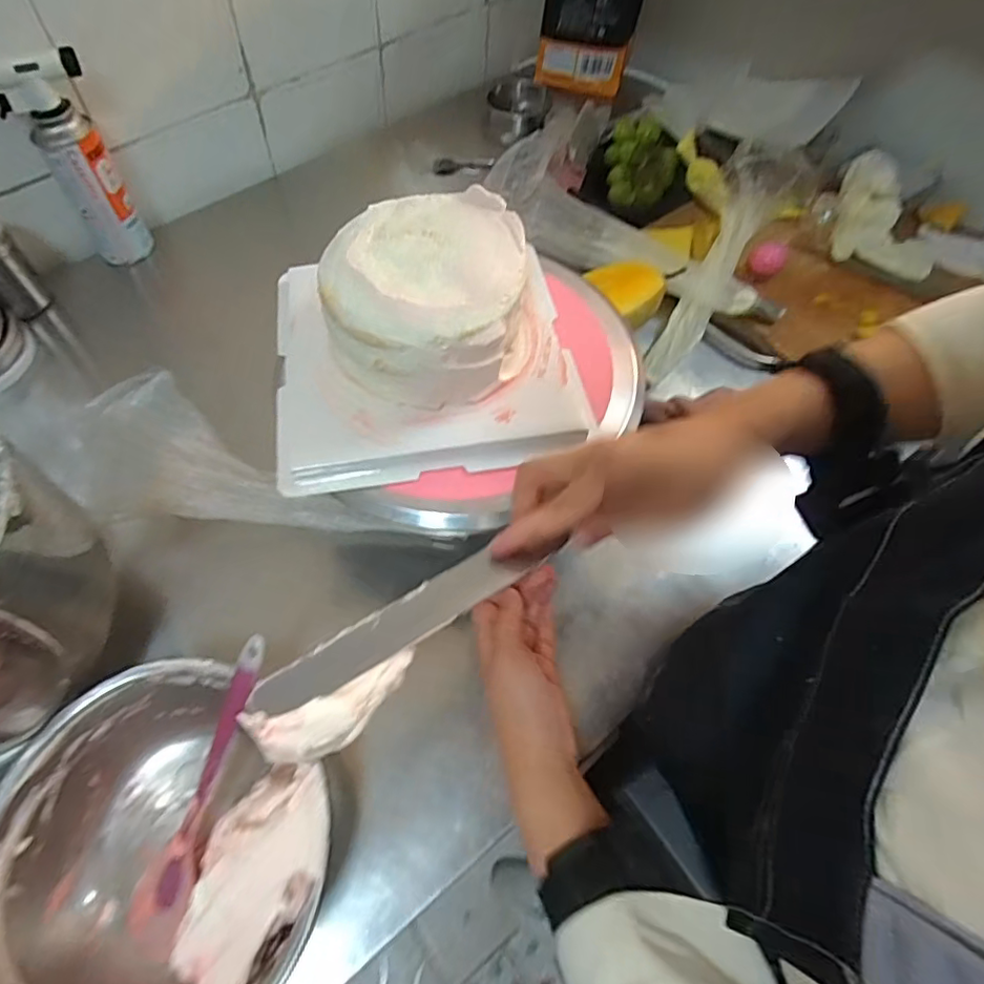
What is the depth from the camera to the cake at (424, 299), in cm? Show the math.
Opposite edges: (424, 193), (423, 411)
True size across the line of sight ≈ 15.9 cm
Size in pixels = √((424 − 423)² + (411 − 193)²) = 218 px
Focal length ≈ 590 px
Distance from the camera = focal length × true size ÷ size in pixels = 590 × 15.9 ÷ 218 = 43.0 cm
